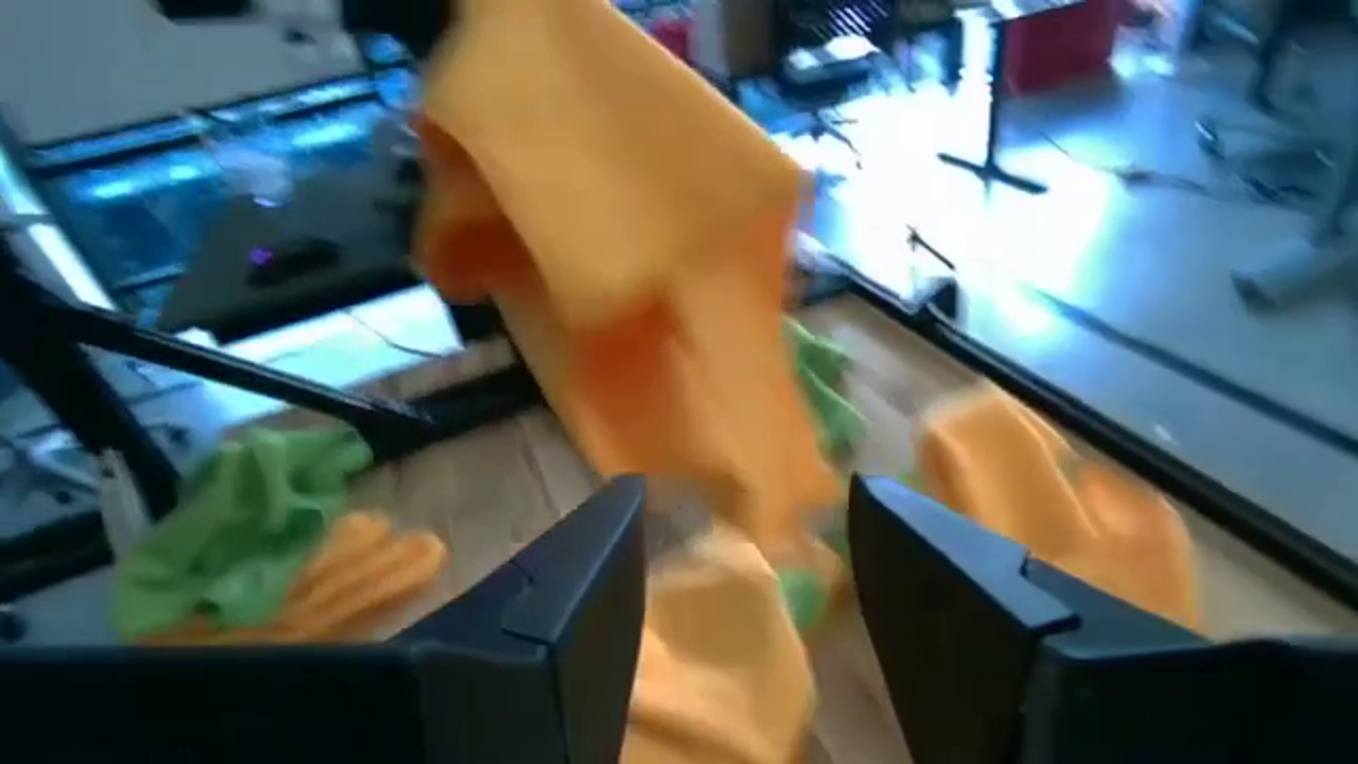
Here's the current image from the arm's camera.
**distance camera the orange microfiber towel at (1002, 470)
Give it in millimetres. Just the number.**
454

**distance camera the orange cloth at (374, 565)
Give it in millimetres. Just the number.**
535

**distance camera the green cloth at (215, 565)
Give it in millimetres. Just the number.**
524

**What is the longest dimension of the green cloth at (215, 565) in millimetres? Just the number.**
208

